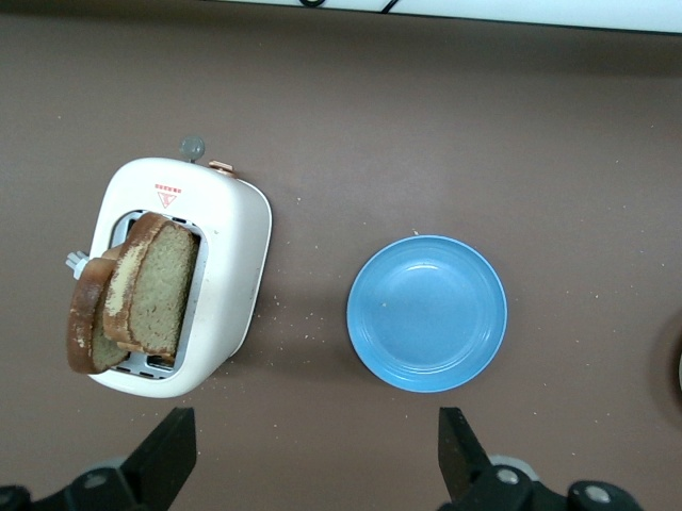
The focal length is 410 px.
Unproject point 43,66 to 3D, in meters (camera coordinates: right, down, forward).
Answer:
(-0.378, -0.243, 0.514)

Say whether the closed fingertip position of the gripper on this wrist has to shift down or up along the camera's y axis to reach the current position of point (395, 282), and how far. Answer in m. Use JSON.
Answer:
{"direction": "up", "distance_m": 0.034}

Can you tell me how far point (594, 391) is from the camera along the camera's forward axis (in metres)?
0.543

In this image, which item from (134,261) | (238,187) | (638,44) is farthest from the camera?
(638,44)

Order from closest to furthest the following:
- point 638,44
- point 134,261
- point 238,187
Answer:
point 134,261 → point 238,187 → point 638,44

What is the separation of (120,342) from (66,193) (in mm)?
332

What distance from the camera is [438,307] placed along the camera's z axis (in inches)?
20.86

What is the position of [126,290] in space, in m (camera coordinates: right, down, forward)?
(-0.152, 0.021, 0.286)

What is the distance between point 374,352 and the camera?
1.739 ft

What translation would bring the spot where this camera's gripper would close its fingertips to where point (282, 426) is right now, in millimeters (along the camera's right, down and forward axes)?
(-72, 159, 383)

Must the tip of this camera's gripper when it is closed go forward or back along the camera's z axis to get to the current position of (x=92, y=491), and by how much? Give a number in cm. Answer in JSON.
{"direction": "back", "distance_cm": 6.5}

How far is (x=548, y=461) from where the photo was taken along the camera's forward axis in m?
0.549

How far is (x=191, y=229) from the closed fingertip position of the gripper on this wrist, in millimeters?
261

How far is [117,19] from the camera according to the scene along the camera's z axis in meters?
0.511

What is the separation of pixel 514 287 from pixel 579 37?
32.5 centimetres

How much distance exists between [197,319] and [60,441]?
0.358 meters

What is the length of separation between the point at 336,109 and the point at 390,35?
0.114 meters

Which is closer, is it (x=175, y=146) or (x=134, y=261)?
(x=134, y=261)

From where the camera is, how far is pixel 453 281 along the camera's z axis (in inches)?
20.73

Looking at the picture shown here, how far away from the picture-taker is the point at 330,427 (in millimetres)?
547

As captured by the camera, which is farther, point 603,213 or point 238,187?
point 603,213

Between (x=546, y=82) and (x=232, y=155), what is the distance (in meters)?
0.407

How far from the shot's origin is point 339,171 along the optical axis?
0.524 metres

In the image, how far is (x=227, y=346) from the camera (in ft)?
1.413

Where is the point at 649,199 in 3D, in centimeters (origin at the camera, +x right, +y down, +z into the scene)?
(39.2, -7.8, 52.6)

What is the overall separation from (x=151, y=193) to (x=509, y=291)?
433 mm
